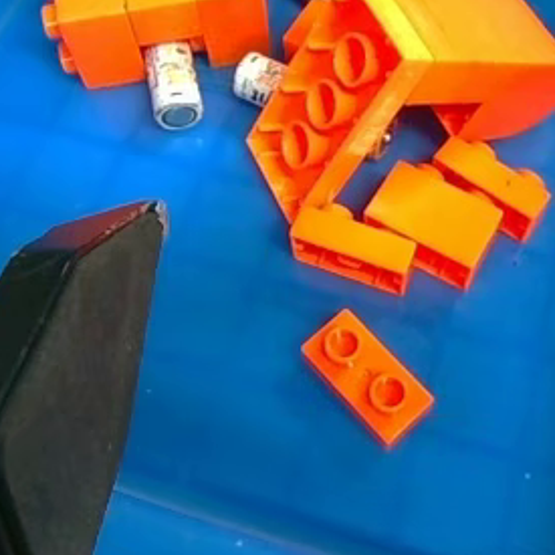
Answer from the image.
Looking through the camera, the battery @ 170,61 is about 21.5 cm away.
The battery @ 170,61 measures 1.3 cm across.
